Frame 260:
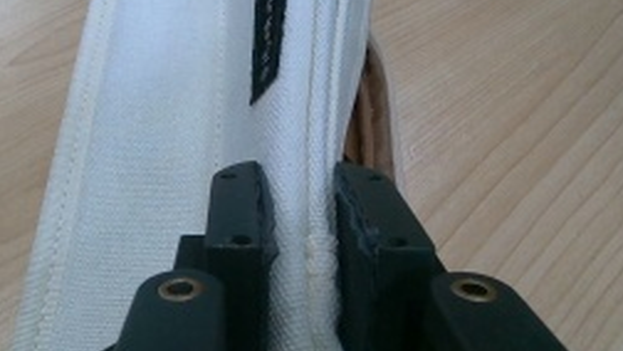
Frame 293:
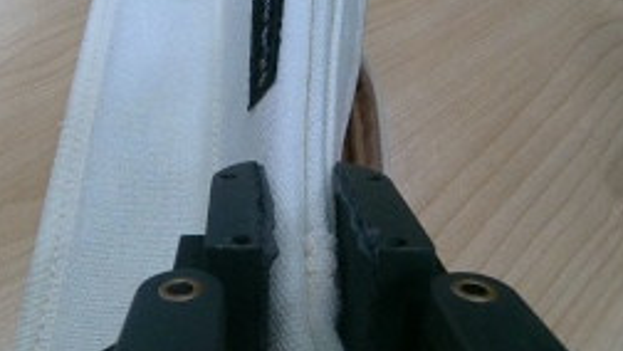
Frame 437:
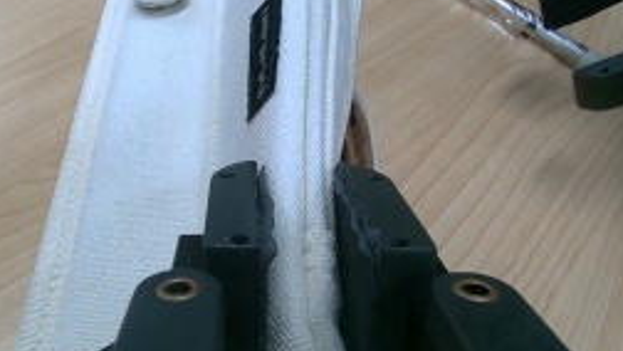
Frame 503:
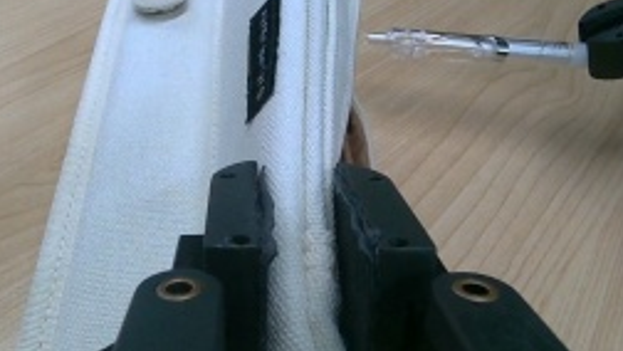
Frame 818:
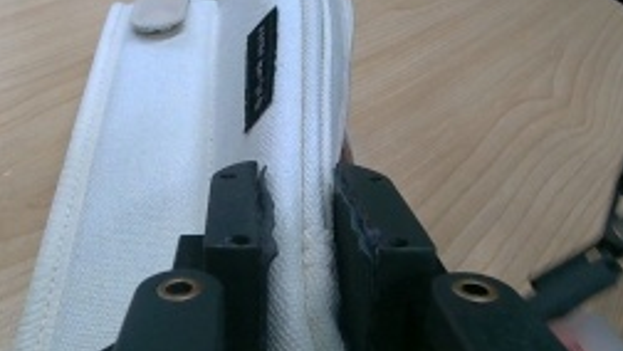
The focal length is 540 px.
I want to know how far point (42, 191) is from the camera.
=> 19.9cm
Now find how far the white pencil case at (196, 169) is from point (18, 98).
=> 9.6cm
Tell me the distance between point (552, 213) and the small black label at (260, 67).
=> 19.0cm
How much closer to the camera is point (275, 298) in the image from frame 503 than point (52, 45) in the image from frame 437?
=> 14.3cm
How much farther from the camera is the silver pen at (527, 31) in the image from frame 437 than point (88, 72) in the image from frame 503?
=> 9.4cm
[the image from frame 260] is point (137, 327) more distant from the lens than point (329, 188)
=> no
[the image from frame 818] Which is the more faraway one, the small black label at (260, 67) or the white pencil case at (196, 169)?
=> the white pencil case
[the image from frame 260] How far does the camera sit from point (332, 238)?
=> 10.7cm
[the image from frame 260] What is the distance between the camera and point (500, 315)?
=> 7.2cm
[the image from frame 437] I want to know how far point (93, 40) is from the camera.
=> 24.6cm
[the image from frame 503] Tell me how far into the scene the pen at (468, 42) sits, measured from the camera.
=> 25.8cm
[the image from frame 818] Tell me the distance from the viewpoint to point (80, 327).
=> 16.1cm
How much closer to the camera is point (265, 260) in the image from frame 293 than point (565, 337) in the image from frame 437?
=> 12.6cm
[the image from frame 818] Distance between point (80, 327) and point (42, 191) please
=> 6.4cm
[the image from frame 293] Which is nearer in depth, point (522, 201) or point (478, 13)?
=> point (522, 201)
